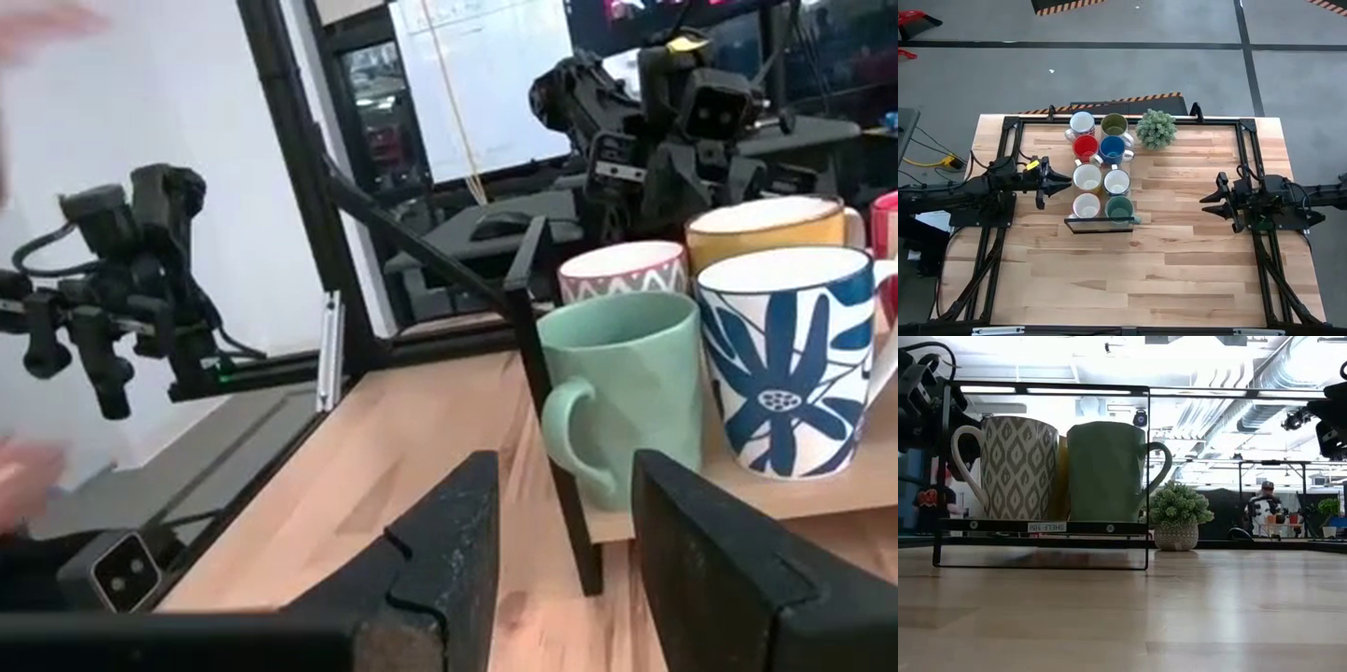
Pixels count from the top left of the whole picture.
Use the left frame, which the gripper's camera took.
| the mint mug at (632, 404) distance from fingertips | 210 mm |
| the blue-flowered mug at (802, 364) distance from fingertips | 235 mm |
